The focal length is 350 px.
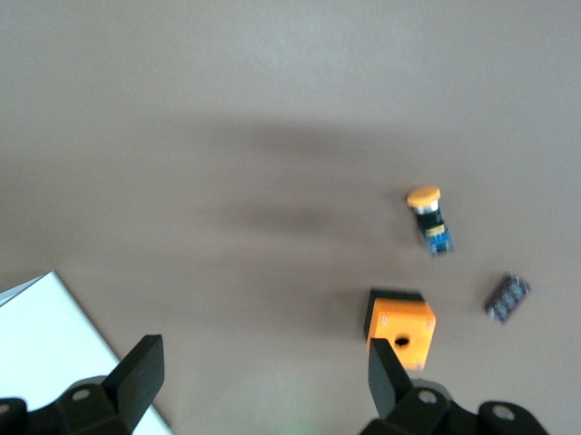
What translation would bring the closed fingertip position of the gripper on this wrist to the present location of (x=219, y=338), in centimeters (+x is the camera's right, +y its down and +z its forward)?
(-10.1, 12.2, 36.8)

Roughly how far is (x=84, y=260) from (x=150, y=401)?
0.43m

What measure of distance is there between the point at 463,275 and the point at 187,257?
0.38 m

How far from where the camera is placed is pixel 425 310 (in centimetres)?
45.2

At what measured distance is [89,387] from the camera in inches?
4.77

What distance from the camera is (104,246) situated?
48.3 centimetres

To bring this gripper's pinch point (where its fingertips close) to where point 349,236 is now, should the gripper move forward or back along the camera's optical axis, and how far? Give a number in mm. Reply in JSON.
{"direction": "forward", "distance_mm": 300}

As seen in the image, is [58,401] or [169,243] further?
[169,243]

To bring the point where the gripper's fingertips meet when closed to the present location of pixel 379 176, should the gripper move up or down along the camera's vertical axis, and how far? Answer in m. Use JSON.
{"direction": "up", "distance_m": 0.112}

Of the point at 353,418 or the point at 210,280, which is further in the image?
the point at 353,418

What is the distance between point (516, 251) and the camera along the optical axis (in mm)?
462

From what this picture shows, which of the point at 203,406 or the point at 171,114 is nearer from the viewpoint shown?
the point at 171,114

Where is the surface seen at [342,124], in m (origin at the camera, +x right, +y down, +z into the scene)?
(0.059, -0.111, 0.412)

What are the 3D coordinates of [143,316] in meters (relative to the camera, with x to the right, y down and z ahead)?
(-0.223, 0.147, 0.524)

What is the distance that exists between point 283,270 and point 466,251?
246 millimetres

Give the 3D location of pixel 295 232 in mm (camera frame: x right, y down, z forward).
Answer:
(3, 18, 464)

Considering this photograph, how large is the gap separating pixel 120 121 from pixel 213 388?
42.9 cm

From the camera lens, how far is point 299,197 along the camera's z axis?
447mm

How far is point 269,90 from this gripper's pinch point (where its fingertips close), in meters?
0.32

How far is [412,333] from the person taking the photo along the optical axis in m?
0.44

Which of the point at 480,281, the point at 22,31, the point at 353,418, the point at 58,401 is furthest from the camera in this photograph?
the point at 353,418

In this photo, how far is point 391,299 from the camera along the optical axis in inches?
18.71

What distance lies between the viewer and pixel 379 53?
383 millimetres

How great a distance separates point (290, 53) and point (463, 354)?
489 mm

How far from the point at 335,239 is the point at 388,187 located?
0.317 ft

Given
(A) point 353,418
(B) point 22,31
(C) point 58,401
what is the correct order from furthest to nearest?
(A) point 353,418
(B) point 22,31
(C) point 58,401

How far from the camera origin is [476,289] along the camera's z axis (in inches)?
19.10
